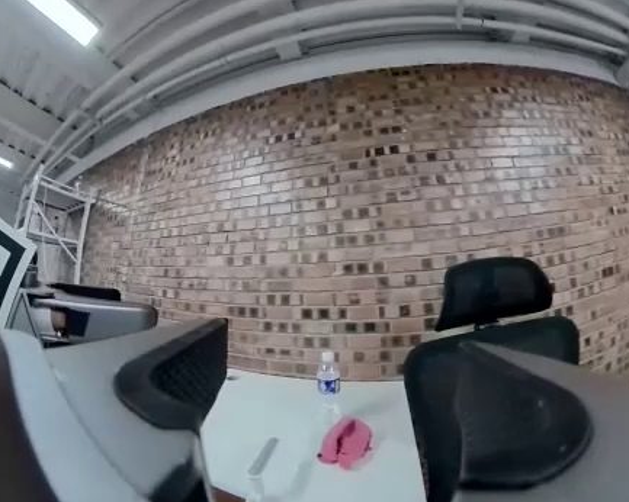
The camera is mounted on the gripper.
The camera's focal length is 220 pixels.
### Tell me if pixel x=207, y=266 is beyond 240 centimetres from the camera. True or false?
false

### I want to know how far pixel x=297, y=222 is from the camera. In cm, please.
Pixel x=297, y=222 sits about 97.8 centimetres away.

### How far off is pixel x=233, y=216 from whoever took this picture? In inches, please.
That's 42.7 inches.

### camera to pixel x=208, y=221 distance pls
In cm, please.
About 112.8 centimetres.

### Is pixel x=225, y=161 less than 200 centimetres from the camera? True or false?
true

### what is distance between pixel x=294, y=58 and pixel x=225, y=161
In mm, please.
approx 858 millimetres

